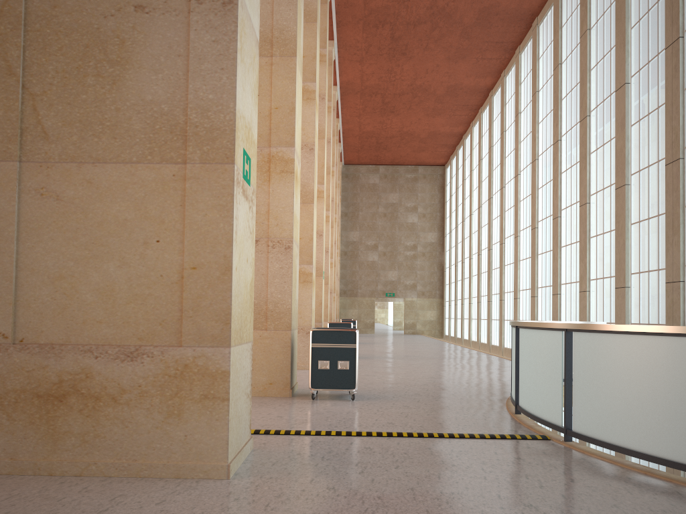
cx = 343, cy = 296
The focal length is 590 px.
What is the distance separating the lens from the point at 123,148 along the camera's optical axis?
6.74m

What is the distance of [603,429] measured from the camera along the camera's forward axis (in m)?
7.90

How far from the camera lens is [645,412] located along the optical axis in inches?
285

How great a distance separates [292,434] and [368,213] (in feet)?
174

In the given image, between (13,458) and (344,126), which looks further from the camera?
(344,126)

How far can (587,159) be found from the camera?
23562 mm

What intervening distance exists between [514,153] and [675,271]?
64.0 feet

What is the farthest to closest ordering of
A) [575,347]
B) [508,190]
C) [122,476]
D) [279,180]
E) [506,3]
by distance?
[508,190] > [506,3] > [279,180] > [575,347] > [122,476]

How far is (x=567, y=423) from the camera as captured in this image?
28.6 feet

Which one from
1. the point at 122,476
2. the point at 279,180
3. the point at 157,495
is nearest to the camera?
the point at 157,495

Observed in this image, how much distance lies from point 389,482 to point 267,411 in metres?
5.06

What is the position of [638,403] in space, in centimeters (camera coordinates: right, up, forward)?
(366, -133, 733)

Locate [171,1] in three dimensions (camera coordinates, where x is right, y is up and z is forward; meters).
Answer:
(-1.96, 3.37, 6.79)

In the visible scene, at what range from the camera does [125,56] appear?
6.78 m

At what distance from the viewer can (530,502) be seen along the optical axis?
19.3 feet

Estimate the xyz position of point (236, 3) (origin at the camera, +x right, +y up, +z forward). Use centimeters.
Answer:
(-121, 333, 674)

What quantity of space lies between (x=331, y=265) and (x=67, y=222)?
3307cm

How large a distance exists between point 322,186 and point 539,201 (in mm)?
11391

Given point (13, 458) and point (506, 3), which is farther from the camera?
point (506, 3)

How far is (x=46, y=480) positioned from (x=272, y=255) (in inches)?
301

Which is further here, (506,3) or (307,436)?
(506,3)

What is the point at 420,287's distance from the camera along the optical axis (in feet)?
199

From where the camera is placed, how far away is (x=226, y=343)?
261 inches
